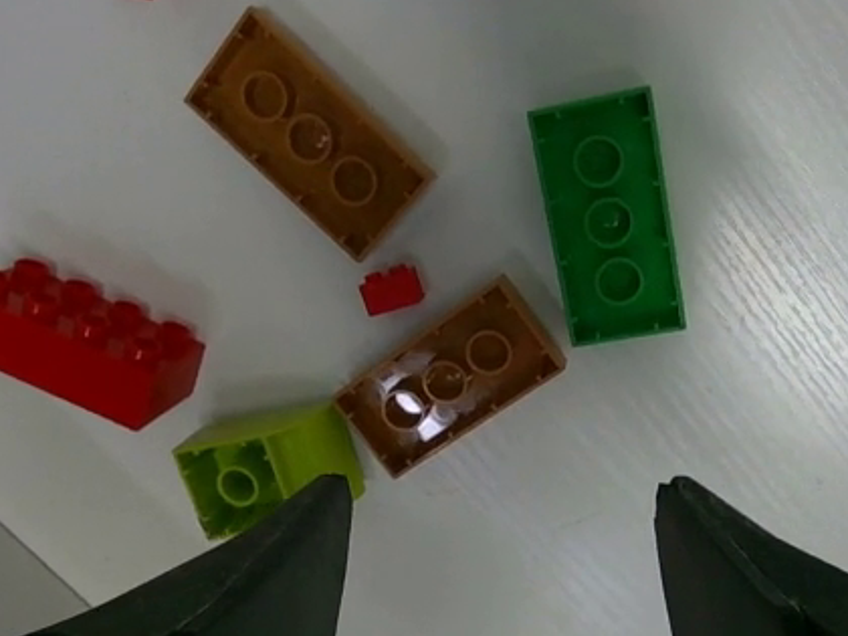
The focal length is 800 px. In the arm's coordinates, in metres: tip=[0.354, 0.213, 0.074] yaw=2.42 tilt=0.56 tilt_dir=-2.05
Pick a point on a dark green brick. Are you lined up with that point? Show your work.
Dark green brick: pixel (606, 219)
Where the gripper would land: (543, 368)
Gap right in the picture ≈ 0.015 m
Gap up in the picture ≈ 0.042 m
Picture right, in the arm's axes = (cos(yaw), sin(yaw)) = (cos(2.42), sin(2.42)) = (-0.751, 0.661)
Picture up, in the arm's axes = (-sin(yaw), cos(yaw)) = (-0.661, -0.751)
Move = gap right · picture right + gap up · picture up = 0.015 · (-0.751, 0.661) + 0.042 · (-0.661, -0.751) = (-0.039, -0.022) m
New position = tip + move = (0.354, 0.213) + (-0.039, -0.022) = (0.315, 0.191) m
Distance to move = √((-0.039)² + (-0.022)²) = 0.045 m
Lined up (within 0.02 m)? 0.045 ≥ 0.02, so no
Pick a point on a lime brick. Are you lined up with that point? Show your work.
Lime brick: pixel (263, 467)
Where the gripper would land: (543, 368)
Gap right in the picture ≈ -0.085 m
Gap up in the picture ≈ -0.034 m
Picture right, in the arm's axes = (cos(yaw), sin(yaw)) = (cos(2.42), sin(2.42)) = (-0.751, 0.661)
Picture up, in the arm's axes = (-sin(yaw), cos(yaw)) = (-0.661, -0.751)
Move = gap right · picture right + gap up · picture up = -0.085 · (-0.751, 0.661) + (-0.034) · (-0.661, -0.751) = (0.086, -0.031) m
New position = tip + move = (0.354, 0.213) + (0.086, -0.031) = (0.440, 0.182) m
Distance to move = √(0.086² + (-0.031)²) = 0.091 m
Lined up (within 0.02 m)? 0.091 ≥ 0.02, so no
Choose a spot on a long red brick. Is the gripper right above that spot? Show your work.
Long red brick: pixel (69, 346)
Where the gripper would land: (543, 368)
Gap right in the picture ≈ -0.132 m
Gap up in the picture ≈ 0.006 m
Picture right, in the arm's axes = (cos(yaw), sin(yaw)) = (cos(2.42), sin(2.42)) = (-0.751, 0.661)
Picture up, in the arm's axes = (-sin(yaw), cos(yaw)) = (-0.661, -0.751)
Move = gap right · picture right + gap up · picture up = -0.132 · (-0.751, 0.661) + 0.006 · (-0.661, -0.751) = (0.095, -0.092) m
New position = tip + move = (0.354, 0.213) + (0.095, -0.092) = (0.449, 0.121) m
Distance to move = √(0.095² + (-0.092)²) = 0.132 m
Lined up (within 0.02 m)? 0.132 ≥ 0.02, so no
